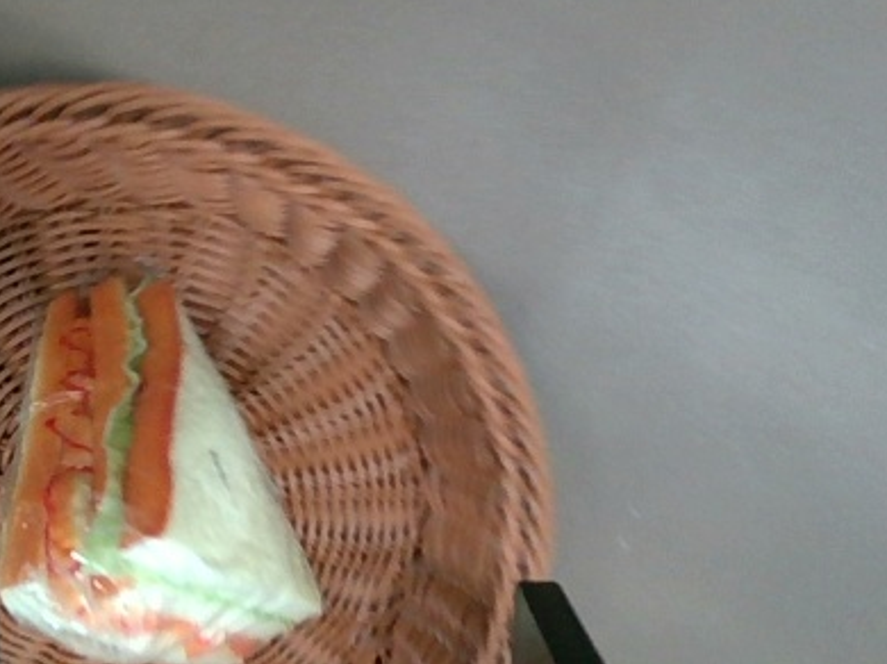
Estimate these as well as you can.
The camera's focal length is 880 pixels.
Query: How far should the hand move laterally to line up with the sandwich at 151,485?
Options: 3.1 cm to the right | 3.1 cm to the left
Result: 3.1 cm to the left
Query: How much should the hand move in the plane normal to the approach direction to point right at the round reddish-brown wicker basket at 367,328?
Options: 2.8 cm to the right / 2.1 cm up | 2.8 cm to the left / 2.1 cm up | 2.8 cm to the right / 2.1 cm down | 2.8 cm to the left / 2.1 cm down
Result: 2.8 cm to the right / 2.1 cm up
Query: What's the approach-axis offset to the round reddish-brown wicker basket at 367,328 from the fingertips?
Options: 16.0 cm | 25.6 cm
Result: 16.0 cm
